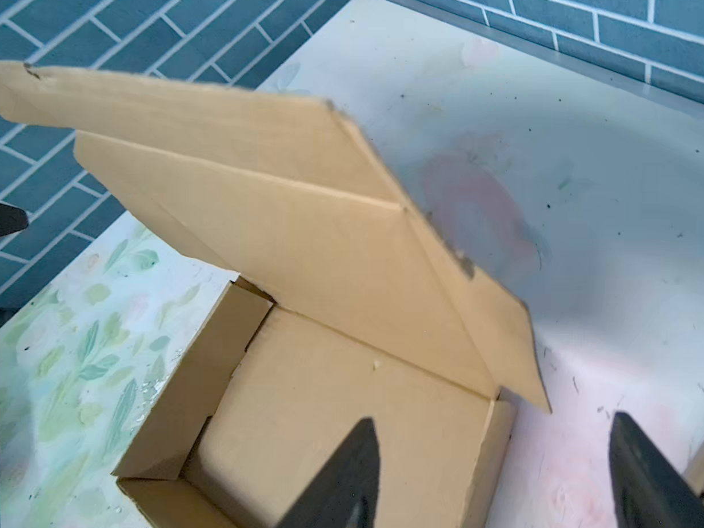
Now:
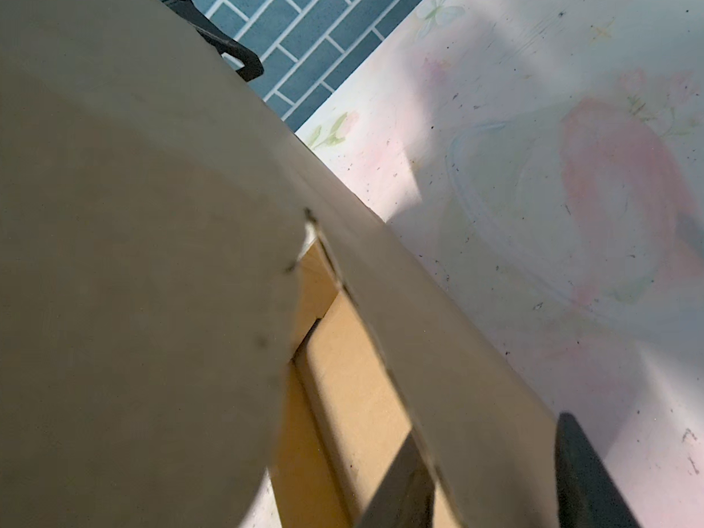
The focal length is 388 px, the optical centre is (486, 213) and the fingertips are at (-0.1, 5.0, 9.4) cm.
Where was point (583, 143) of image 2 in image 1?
[440, 186]
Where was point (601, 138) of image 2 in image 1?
[452, 181]
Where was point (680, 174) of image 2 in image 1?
[508, 196]
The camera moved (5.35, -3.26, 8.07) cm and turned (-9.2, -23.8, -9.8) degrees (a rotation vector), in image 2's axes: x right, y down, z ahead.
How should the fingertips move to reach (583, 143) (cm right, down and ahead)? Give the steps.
Match in image 1: (440, 186)
Lens distortion: small
With the camera's turn undone = (440, 186) rotated by (9.2, 23.8, 9.8) degrees = (617, 126)
Shift in x = 617 - 583 = 34 px
Pixels from centre = 617 - 486 = 131 px
Depth = (focal length * move right - pixels from centre * move ahead) / shift = (388 * 5.35 - 131 * 8.07) / 34 = (2075.8 - 1057.17) / 34 = 1018.63 / 34 = 30.0 cm
Right of the camera ≈ 7.4 cm
Down from the camera ≈ -5.0 cm
Offset = (right, down, depth) - fingertips = (7.4, -5.0, 30.0) - (-0.1, 5.0, 9.4) = (7.5, -10.0, 20.6) cm
Is that point where the fingertips would close? no
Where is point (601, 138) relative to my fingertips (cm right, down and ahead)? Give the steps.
Match in image 1: (452, 181)
Lens distortion: small
With the camera's turn undone = (452, 181) rotated by (9.2, 23.8, 9.8) degrees = (631, 121)
Shift in x = 631 - 601 = 30 px
Pixels from centre = 631 - 486 = 145 px
Depth = (focal length * move right - pixels from centre * move ahead) / shift = (388 * 5.35 - 145 * 8.07) / 30 = (2075.8 - 1170.15) / 30 = 905.65 / 30 = 30.2 cm
Right of the camera ≈ 8.9 cm
Down from the camera ≈ -5.5 cm
Offset = (right, down, depth) - fingertips = (8.9, -5.5, 30.2) - (-0.1, 5.0, 9.4) = (9.0, -10.5, 20.8) cm
Is that point where the fingertips would close? no
